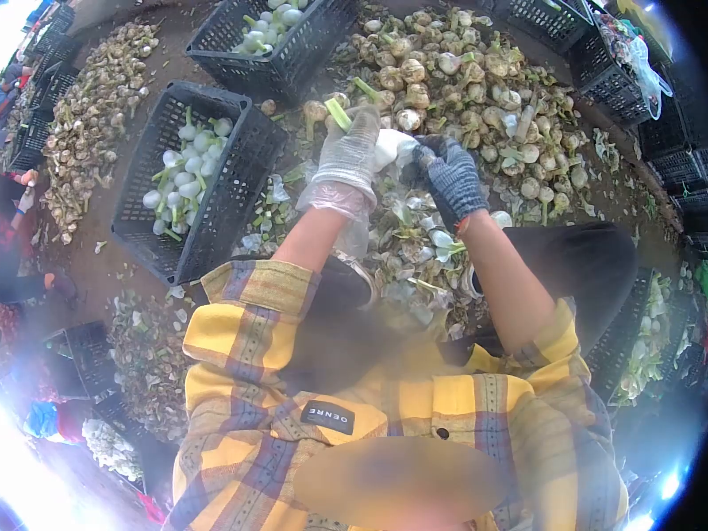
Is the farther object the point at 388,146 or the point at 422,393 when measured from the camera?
the point at 388,146

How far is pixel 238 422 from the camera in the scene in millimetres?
187

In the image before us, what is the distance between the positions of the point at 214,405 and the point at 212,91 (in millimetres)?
589

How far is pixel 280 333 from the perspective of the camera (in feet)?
0.861

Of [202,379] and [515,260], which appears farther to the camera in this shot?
[515,260]

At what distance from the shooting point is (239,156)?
52.0cm

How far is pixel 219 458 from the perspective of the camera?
0.476ft

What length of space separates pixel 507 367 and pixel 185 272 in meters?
0.628

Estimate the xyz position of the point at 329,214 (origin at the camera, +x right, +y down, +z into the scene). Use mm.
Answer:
(-24, -51, 270)

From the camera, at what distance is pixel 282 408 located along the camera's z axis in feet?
0.742

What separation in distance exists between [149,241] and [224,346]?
1.808 ft

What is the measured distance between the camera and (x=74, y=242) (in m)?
0.746

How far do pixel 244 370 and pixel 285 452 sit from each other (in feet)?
0.277

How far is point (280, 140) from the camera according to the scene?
0.631m

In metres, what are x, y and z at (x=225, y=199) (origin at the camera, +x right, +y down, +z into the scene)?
(-0.290, -0.152, 0.559)

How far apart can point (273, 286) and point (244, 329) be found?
0.052m

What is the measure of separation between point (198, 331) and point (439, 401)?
9.58 inches

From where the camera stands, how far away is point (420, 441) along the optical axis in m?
0.193

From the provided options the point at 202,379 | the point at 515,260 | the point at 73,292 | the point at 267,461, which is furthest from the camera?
the point at 73,292

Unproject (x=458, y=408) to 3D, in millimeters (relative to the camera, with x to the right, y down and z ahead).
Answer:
(99, 130, 214)

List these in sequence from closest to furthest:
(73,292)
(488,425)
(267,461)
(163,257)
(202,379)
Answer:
(267,461) → (488,425) → (202,379) → (163,257) → (73,292)

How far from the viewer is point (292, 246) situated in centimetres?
26.0

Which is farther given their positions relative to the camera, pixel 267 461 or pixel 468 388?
pixel 468 388
